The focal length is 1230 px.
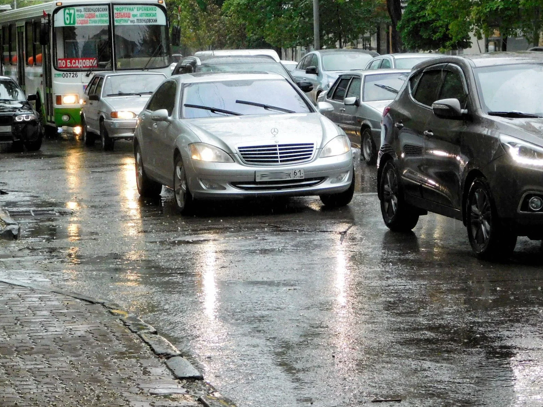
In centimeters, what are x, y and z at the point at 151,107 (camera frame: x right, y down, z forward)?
(-165, -132, 1693)

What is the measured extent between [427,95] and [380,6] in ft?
150

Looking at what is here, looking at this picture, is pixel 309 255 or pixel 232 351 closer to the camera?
pixel 232 351

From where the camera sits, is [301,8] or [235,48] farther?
[235,48]

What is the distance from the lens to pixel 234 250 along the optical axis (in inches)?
461

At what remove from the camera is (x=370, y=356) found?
728cm

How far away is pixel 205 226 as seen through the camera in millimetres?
13684

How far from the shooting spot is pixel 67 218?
1475 cm

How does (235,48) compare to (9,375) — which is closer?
(9,375)

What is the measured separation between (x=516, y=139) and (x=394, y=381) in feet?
13.5

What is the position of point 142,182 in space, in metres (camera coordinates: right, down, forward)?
(-1.75, -0.28, 16.77)

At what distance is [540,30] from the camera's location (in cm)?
3779

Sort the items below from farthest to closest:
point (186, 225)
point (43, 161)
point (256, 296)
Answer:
point (43, 161)
point (186, 225)
point (256, 296)

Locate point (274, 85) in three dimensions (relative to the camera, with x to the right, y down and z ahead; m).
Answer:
(0.04, -1.54, 16.03)

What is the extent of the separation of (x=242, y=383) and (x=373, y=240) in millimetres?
5655

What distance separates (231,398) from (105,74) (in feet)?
68.3

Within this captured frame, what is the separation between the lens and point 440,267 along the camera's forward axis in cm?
1051

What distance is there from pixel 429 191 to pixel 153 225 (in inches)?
141

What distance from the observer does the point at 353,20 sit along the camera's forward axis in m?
56.3

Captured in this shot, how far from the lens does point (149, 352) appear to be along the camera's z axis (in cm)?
720

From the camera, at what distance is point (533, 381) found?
6.56m

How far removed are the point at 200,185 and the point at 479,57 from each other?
12.6 feet

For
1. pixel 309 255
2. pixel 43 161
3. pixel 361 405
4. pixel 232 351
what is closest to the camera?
pixel 361 405
